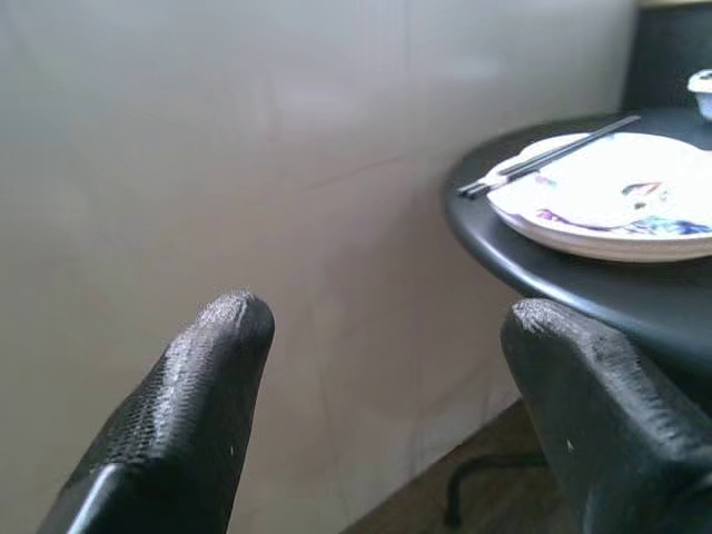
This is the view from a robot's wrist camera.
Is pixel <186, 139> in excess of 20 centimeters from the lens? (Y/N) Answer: Y.
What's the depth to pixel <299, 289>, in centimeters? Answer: 58.4 centimeters.
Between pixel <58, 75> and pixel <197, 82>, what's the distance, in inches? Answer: 4.3 inches.
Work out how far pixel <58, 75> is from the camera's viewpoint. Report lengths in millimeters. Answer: 356 millimeters.
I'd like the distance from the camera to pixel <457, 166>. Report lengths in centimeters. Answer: 57.3 centimeters.
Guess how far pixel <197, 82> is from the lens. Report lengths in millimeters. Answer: 417 millimeters.
